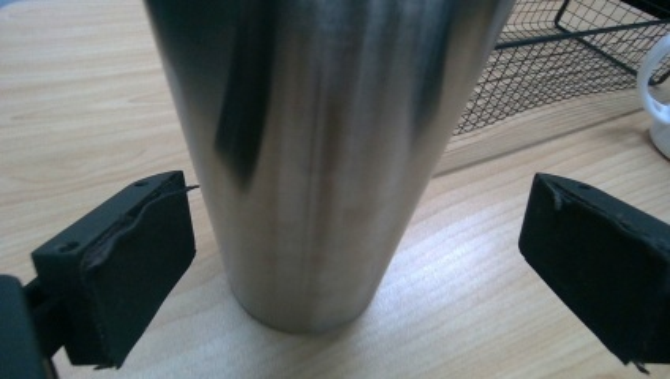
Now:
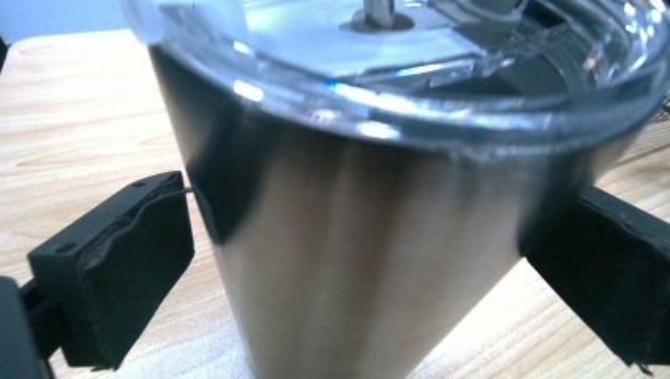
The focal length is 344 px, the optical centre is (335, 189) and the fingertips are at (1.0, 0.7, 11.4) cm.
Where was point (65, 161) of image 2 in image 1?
[57, 116]
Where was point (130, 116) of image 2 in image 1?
[121, 75]
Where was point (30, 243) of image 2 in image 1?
[27, 187]
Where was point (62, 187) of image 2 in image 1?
[56, 138]
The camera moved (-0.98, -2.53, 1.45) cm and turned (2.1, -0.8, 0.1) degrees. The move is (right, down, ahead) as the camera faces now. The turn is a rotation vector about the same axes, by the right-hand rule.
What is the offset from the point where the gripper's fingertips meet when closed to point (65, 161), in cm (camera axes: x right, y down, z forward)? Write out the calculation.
Same point in image 1: (57, 116)
Lens distortion: small
Corrected for the turn = (57, 116) rotated by (-2.1, 0.8, -0.1) degrees = (67, 130)
Parallax in y = 130 − 161 = -31 px
Pixels from centre = 130 − 189 = -59 px
Depth = (focal length × move down − pixels from centre × move ahead) ÷ parallax = (344 × (-2.53) − (-59) × 1.45) ÷ (-31) = (-870.32 − (-85.55)) ÷ (-31) = -784.77 ÷ (-31) = 25.3 cm
Right of the camera ≈ -20.1 cm
Down from the camera ≈ -2.1 cm
From the fingertips = (right, down, depth) − fingertips = (-20.1, -2.1, 25.3) − (1.0, 0.7, 11.4) = (-21.1, -2.8, 13.9) cm
Between the fingers? no
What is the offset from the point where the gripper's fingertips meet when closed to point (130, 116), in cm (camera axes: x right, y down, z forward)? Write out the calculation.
Same point in image 1: (121, 75)
Lens distortion: small
Corrected for the turn = (121, 75) rotated by (-2.1, 0.8, -0.1) degrees = (130, 90)
Parallax in y = 90 − 116 = -26 px
Pixels from centre = 90 − 189 = -99 px
Depth = (focal length × move down − pixels from centre × move ahead) ÷ parallax = (344 × (-2.53) − (-99) × 1.45) ÷ (-26) = (-870.32 − (-143.55)) ÷ (-26) = -726.77 ÷ (-26) = 28.0 cm
Right of the camera ≈ -16.9 cm
Down from the camera ≈ -6.0 cm
From the fingertips = (right, down, depth) − fingertips = (-16.9, -6.0, 28.0) − (1.0, 0.7, 11.4) = (-17.9, -6.7, 16.6) cm
Between the fingers? no
